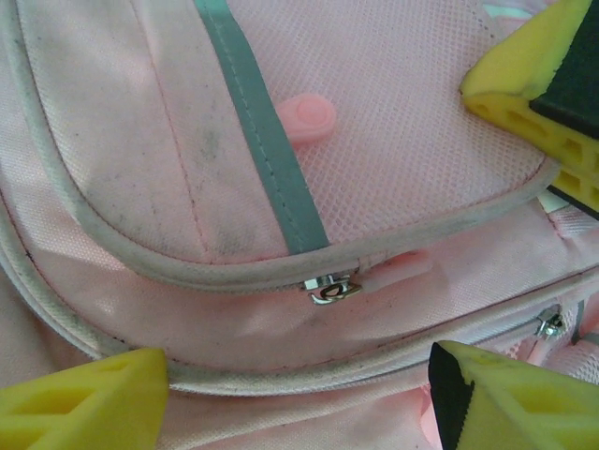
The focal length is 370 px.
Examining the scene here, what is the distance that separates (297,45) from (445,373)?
0.313ft

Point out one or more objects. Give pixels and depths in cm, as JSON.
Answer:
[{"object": "metal zip slider", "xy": [335, 289], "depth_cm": 8.8}, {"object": "pink bag", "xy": [187, 141], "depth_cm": 9.5}]

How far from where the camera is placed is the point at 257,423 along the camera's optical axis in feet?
0.329

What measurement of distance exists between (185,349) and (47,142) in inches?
2.47

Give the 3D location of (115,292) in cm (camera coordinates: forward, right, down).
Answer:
(9.6, -4.7, 1.7)

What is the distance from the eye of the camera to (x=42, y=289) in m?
0.095

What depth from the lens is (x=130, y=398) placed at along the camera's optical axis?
74 mm

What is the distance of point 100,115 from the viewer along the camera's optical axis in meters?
0.093

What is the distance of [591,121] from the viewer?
81 millimetres

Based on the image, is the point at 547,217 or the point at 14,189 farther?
the point at 547,217

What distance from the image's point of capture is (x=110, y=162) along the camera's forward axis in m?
0.092

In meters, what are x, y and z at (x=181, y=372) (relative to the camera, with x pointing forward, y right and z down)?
(0.095, -0.030, 0.038)

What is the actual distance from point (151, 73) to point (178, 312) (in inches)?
2.52

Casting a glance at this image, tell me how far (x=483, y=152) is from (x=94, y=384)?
11.4cm

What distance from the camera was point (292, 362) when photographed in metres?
0.095

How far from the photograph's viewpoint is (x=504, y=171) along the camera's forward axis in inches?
4.11

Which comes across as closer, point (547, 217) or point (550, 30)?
point (550, 30)
